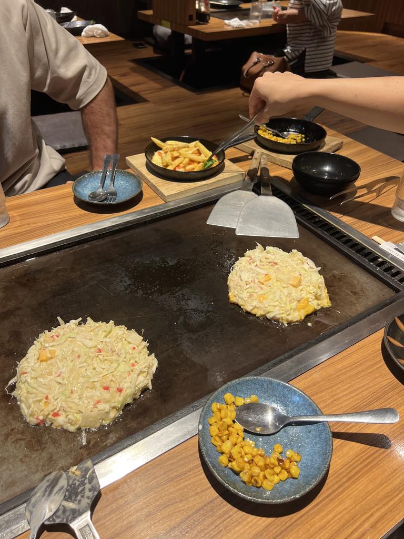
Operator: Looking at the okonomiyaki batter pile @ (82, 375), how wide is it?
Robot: 18.1 centimetres.
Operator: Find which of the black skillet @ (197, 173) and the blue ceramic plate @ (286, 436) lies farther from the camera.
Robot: The black skillet.
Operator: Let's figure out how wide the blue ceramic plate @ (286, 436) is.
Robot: 15.5 centimetres.
